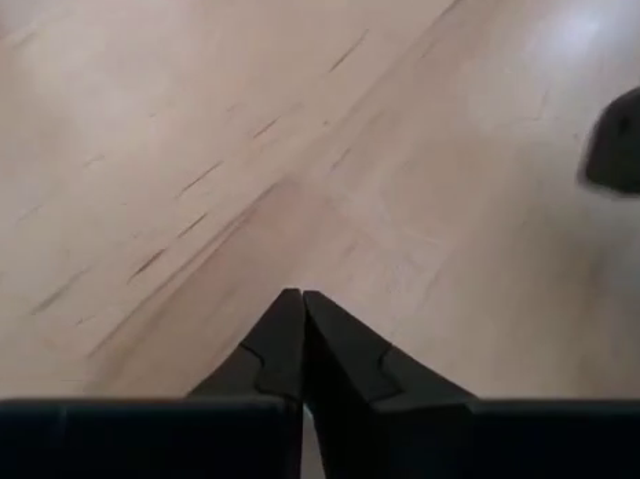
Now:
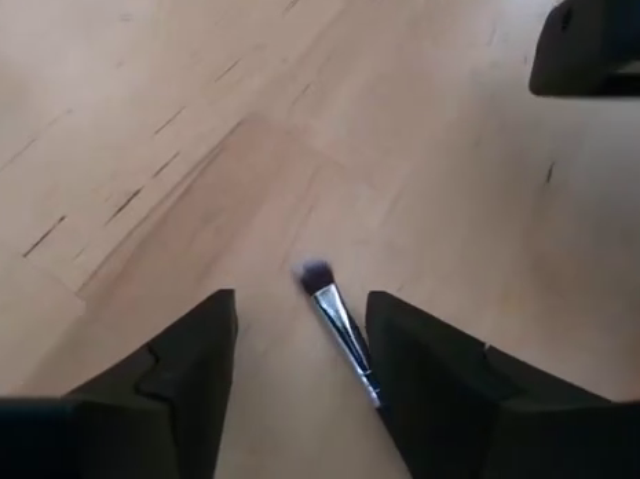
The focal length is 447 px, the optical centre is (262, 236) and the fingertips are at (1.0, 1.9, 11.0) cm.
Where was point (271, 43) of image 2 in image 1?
[312, 103]
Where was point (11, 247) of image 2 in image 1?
[20, 302]
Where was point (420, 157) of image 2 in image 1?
[463, 235]
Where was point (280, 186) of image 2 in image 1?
[311, 258]
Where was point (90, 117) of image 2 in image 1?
[118, 168]
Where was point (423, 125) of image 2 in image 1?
[467, 201]
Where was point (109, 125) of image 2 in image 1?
[137, 179]
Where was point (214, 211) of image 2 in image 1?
[237, 283]
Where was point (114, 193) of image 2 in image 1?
[135, 252]
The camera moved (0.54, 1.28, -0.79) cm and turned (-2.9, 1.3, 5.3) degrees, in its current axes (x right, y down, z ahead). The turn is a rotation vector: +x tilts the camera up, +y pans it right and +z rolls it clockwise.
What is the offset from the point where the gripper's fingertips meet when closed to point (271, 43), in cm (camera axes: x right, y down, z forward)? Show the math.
Match in image 1: (312, 103)
Lens distortion: small
With the camera's turn undone = (312, 103) rotated by (2.9, -1.3, -5.3) degrees = (289, 75)
Parallax in y = 75 − 43 = 32 px
Pixels from centre = 75 − 236 = -161 px
Depth = (focal length × move down − pixels from centre × move ahead) / parallax = (447 × 1.28 − (-161) × (-0.79)) / 32 = (572.16 − 127.19) / 32 = 444.97 / 32 = 13.9 cm
Right of the camera = (x − centre x) × depth / focal length = (271 − 262) × 13.9 / 447 = 0.3 cm
Down from the camera = (y − centre y) × depth / focal length = (43 − 236) × 13.9 / 447 = -6.0 cm
Offset = (right, down, depth) − fingertips = (0.3, -6.0, 13.9) − (1.0, 1.9, 11.0) = (-0.7, -7.9, 2.9) cm
Is that point where the fingertips would close? no
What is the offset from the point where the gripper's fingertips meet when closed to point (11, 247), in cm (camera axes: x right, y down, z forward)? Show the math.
Match in image 1: (20, 302)
Lens distortion: small
With the camera's turn undone = (20, 302) rotated by (2.9, -1.3, -5.3) degrees = (15, 302)
Parallax in y = 302 − 247 = 55 px
Pixels from centre = 302 − 236 = 66 px
Depth = (focal length × move down − pixels from centre × move ahead) / parallax = (447 × 1.28 − 66 × (-0.79)) / 55 = (572.16 − (-52.14)) / 55 = 624.3 / 55 = 11.4 cm
Right of the camera = (x − centre x) × depth / focal length = (11 − 262) × 11.4 / 447 = -6.4 cm
Down from the camera = (y − centre y) × depth / focal length = (247 − 236) × 11.4 / 447 = 0.3 cm
Offset = (right, down, depth) − fingertips = (-6.4, 0.3, 11.4) − (1.0, 1.9, 11.0) = (-7.4, -1.6, 0.4) cm
Is that point where the fingertips would close? no
